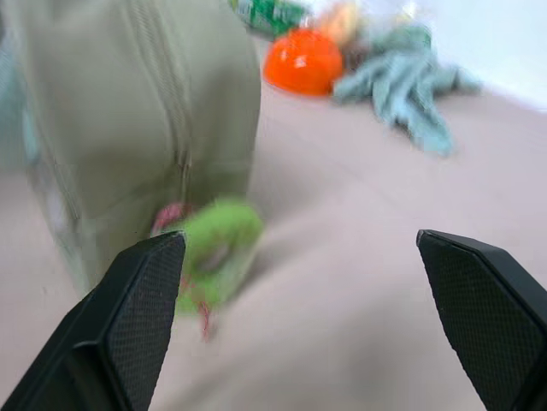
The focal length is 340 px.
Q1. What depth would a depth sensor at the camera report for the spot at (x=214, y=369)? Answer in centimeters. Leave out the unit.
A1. 16.7

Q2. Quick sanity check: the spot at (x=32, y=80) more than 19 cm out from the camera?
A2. no

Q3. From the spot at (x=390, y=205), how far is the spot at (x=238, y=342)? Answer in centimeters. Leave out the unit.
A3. 17.2

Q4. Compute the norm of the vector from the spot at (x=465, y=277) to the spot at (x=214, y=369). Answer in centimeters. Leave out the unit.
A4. 13.3

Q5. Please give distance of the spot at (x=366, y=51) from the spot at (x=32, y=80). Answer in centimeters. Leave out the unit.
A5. 41.6

